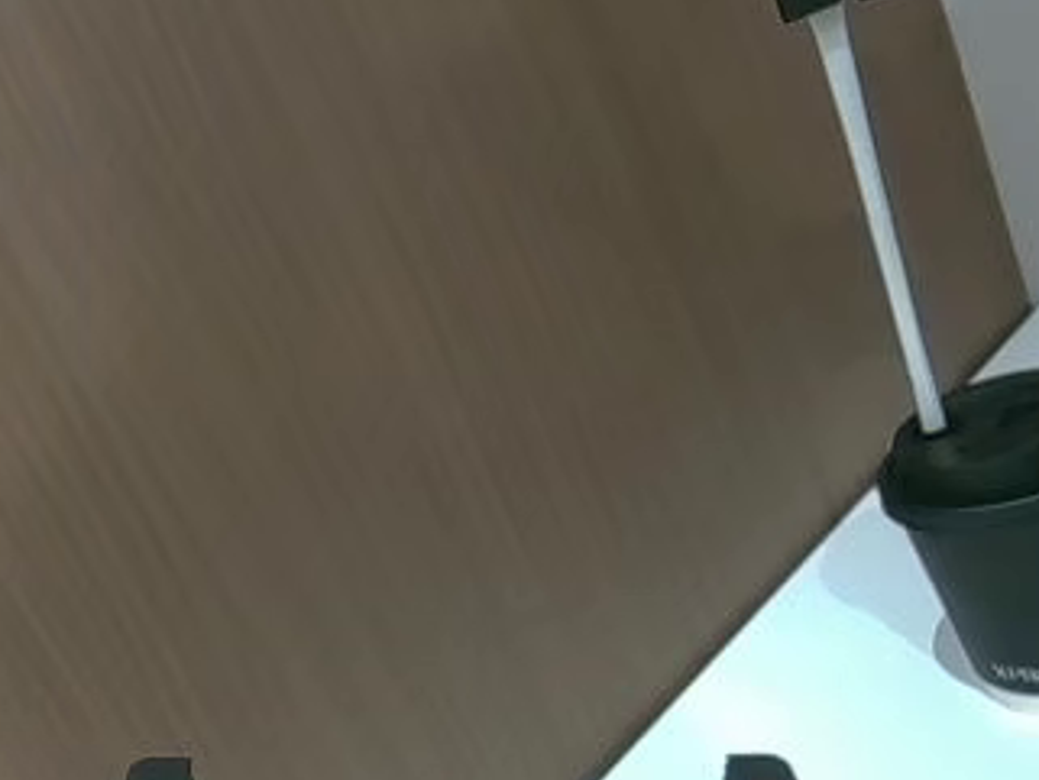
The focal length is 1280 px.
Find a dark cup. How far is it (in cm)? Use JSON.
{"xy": [1021, 506], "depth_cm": 40.5}
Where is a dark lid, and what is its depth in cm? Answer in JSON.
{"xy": [1030, 432], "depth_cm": 40.7}
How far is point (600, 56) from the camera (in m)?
0.541
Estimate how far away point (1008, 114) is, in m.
0.726
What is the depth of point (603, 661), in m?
0.544
